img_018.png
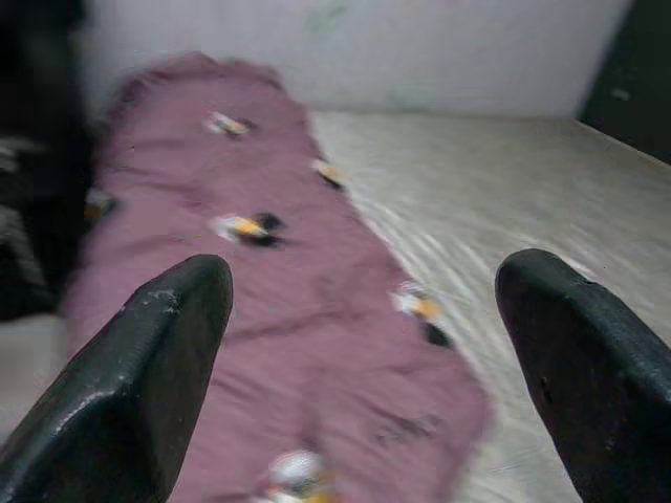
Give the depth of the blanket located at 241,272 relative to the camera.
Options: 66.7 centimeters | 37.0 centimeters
66.7 centimeters
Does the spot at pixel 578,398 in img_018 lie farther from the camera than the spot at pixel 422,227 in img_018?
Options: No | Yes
No
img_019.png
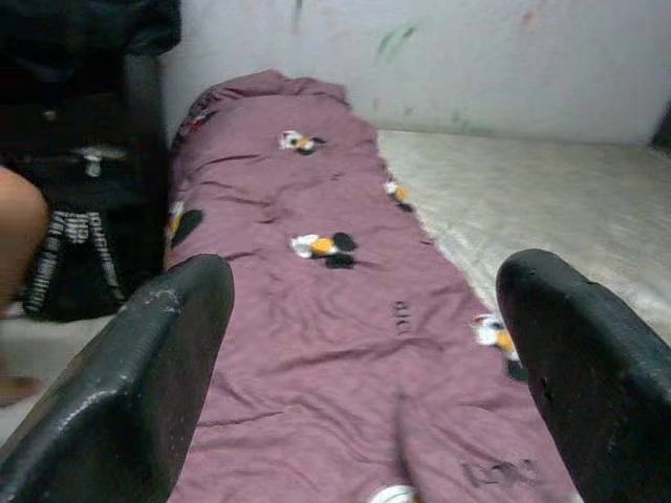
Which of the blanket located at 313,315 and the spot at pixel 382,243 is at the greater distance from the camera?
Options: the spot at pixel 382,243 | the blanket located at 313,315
the spot at pixel 382,243
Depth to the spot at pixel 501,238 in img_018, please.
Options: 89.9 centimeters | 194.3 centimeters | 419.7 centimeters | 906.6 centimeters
89.9 centimeters
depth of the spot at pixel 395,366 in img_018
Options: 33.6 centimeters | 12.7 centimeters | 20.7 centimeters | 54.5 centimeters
54.5 centimeters
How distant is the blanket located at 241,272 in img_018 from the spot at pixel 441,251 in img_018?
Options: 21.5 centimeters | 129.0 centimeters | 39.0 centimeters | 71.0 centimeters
39.0 centimeters
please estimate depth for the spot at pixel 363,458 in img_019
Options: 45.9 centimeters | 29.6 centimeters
45.9 centimeters
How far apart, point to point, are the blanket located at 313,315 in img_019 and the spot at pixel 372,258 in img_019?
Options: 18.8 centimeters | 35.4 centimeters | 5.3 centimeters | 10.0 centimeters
18.8 centimeters
